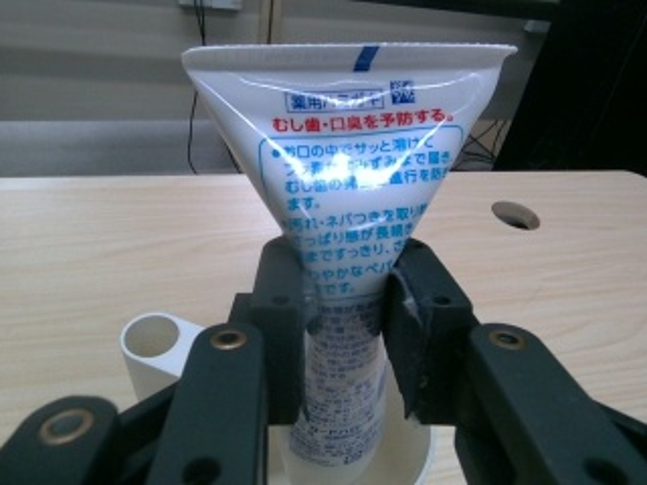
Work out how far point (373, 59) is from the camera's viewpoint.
~82 millimeters
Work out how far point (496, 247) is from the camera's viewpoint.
~408 millimeters
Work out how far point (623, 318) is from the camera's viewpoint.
~361 millimeters
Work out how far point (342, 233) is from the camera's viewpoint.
~87 millimeters
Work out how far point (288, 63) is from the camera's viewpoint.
~81 millimeters
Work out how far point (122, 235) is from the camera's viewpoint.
~342 millimeters
